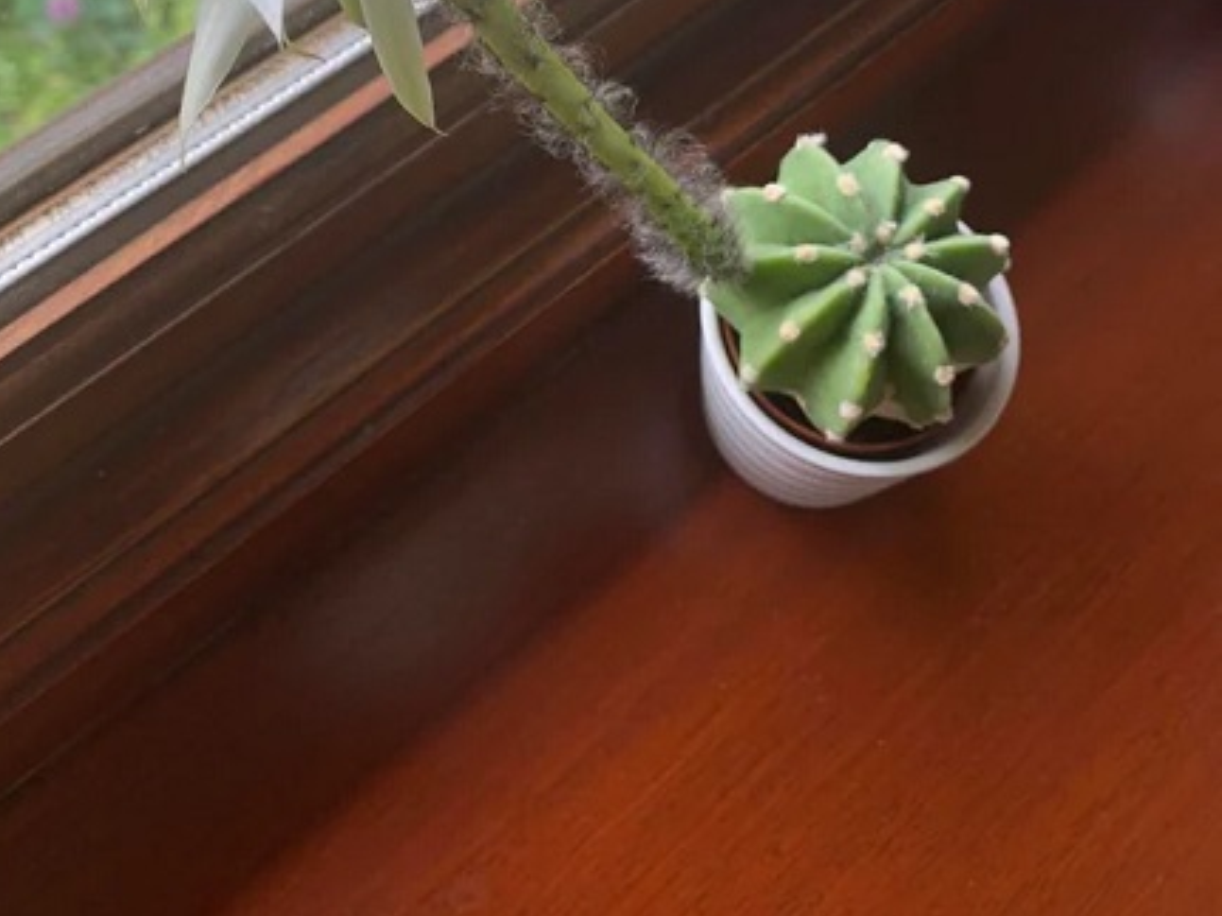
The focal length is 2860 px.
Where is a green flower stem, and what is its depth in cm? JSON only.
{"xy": [588, 120], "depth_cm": 58.2}
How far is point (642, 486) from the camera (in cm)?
78.2
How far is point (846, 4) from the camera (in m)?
0.782
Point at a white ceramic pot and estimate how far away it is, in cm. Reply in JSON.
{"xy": [823, 466], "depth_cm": 70.4}
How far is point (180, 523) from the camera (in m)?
0.711
